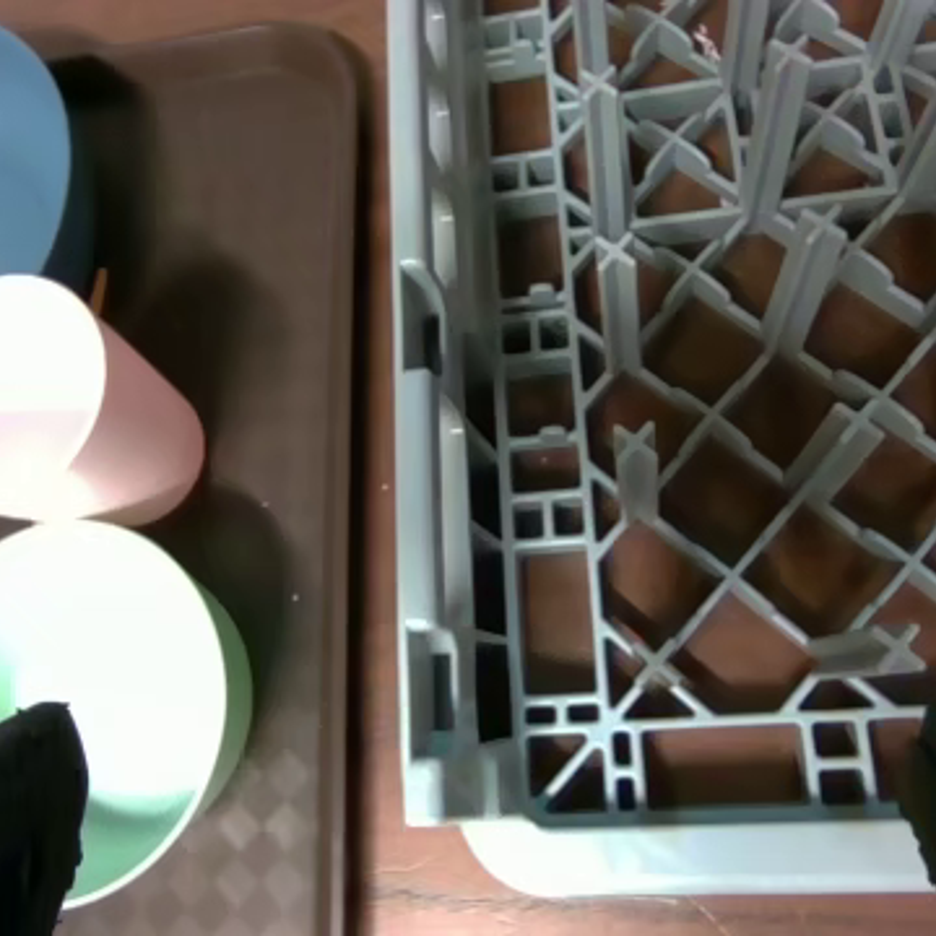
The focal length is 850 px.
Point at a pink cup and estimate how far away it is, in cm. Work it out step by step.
Position in the image: (48, 430)
Endpoints: (40, 519), (52, 285)
Span in the image = √((52 - 40)² + (519 - 285)²) = 234 px
Physical span ≈ 7.3 cm
Distance = focal length × physical span / span in the image = 850 × 7.3 / 234 = 26.5 cm
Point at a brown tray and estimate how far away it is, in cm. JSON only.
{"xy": [214, 115], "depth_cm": 37.3}
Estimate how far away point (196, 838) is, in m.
0.295
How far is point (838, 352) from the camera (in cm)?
29.3
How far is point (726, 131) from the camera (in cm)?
31.1
